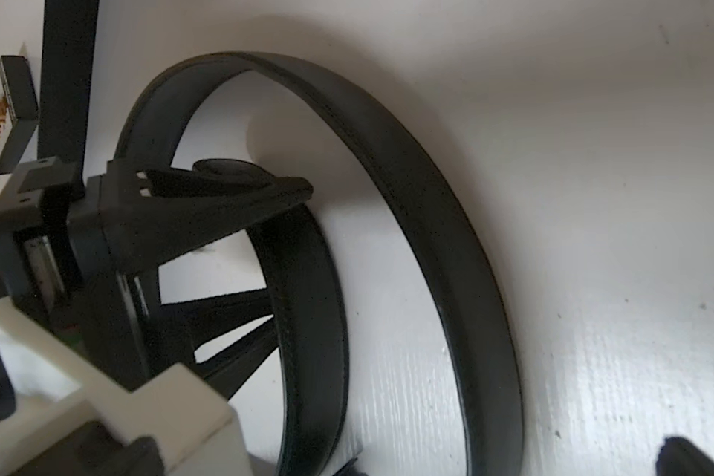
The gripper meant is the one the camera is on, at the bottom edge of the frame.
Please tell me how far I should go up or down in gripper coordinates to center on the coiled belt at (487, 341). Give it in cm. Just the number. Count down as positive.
2.7
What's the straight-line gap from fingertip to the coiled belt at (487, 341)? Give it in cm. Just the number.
7.4
